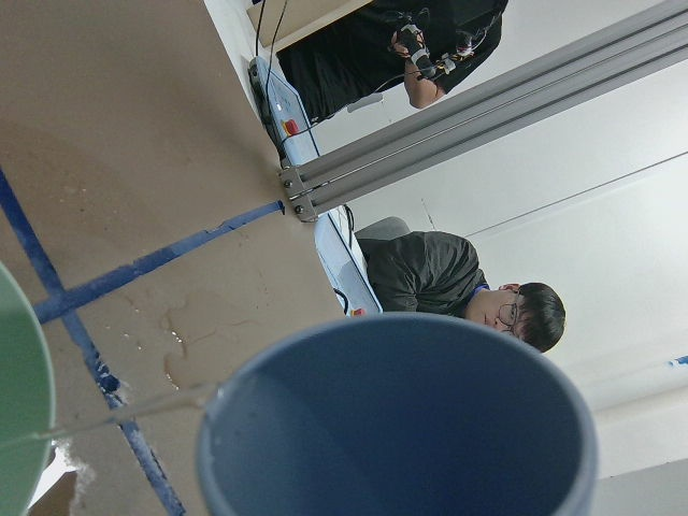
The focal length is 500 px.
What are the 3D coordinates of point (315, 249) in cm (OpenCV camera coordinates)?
(-3.7, -0.8, 62.2)

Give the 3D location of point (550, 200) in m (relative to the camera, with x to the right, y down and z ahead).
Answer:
(0.983, -0.267, 2.378)

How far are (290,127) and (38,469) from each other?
2.824 feet

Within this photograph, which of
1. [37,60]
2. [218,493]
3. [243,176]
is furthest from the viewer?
[243,176]

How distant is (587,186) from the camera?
2.34 metres

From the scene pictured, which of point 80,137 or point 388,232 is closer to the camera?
point 80,137

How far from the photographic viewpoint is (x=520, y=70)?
1.710 ft

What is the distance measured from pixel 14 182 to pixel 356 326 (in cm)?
18.8

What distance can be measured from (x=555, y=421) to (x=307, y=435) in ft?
0.26

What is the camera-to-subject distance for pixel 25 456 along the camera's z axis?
159 millimetres

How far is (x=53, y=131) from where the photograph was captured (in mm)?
278

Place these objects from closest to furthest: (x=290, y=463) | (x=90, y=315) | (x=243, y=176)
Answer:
(x=290, y=463) < (x=90, y=315) < (x=243, y=176)

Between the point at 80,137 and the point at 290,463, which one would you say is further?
the point at 80,137

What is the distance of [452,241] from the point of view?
139.5 centimetres

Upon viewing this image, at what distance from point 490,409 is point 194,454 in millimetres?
193

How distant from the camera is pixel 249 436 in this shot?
0.523ft

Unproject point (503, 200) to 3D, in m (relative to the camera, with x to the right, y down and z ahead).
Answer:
(0.769, -0.272, 2.417)

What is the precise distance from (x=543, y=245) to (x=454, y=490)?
96.68 inches

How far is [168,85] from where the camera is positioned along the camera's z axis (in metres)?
0.43

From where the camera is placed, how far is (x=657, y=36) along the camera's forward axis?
0.48m

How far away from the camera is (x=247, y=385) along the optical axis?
16.6cm

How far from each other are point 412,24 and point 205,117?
1.11m
